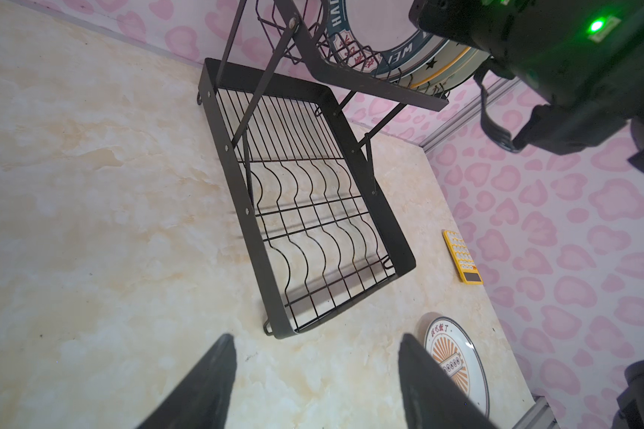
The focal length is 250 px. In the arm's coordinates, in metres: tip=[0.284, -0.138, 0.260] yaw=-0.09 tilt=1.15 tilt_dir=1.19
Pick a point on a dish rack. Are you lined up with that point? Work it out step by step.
Dish rack: at (325, 241)
Where the gripper would land if it went straight down: (187, 376)
Offset right in the picture ≈ 0.175 m
Offset up in the picture ≈ 0.187 m
Picture right, in the arm's axes = (cos(yaw), sin(yaw)) = (cos(-0.09), sin(-0.09)) = (0.996, -0.090)
Picture up, in the arm's axes = (-sin(yaw), cos(yaw)) = (0.090, 0.996)
Move = offset right × picture right + offset up × picture up = 0.175 × (0.996, -0.090) + 0.187 × (0.090, 0.996) = (0.191, 0.171) m
Target = tip + move = (0.284, -0.138) + (0.191, 0.171) = (0.475, 0.033) m
Length of the move = √(0.191² + 0.171²) = 0.256 m
Lined up (within 0.02 m)? 0.256 ≥ 0.02, so no
